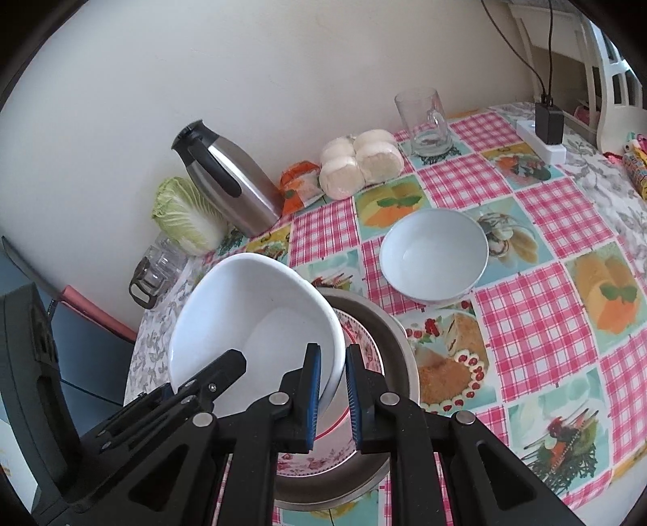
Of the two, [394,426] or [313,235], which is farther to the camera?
[313,235]

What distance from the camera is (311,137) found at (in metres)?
0.51

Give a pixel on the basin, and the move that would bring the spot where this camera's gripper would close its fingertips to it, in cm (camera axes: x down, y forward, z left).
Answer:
(400, 340), offset (1.1, 7.6, -6.2)

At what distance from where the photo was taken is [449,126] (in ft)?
1.30

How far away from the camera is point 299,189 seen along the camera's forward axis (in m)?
0.44

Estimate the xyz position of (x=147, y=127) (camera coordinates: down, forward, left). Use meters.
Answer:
(-0.410, 0.418, 0.469)

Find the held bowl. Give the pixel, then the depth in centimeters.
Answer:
(251,324), 16.4 centimeters

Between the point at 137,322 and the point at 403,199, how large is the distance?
1.62 m

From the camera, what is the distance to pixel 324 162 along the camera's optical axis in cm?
39.7

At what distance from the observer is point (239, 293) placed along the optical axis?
0.15 metres

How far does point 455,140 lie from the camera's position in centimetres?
37.3

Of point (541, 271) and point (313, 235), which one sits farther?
point (313, 235)

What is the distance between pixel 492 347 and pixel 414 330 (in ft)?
0.29

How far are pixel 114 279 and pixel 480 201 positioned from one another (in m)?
1.41

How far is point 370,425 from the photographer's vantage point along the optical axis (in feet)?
0.22

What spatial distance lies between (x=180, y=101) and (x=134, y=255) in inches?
26.12

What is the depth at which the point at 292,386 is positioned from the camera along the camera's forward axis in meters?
0.09

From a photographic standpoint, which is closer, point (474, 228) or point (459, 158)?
point (474, 228)

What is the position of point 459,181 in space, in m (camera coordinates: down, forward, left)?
(-0.155, 0.313, -0.198)

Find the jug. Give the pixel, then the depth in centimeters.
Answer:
(231, 178), 36.0 centimeters

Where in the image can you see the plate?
(364, 344)
